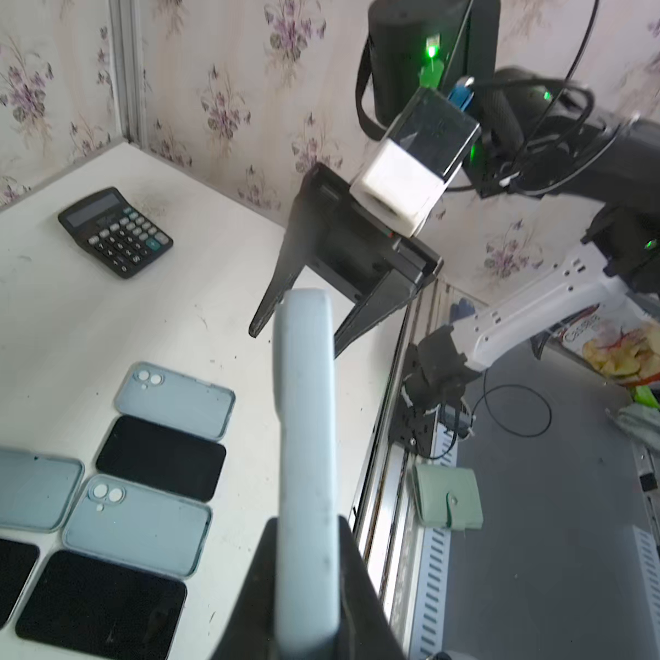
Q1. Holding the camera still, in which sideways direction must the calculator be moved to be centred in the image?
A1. right

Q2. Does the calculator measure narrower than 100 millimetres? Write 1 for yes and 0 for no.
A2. 0

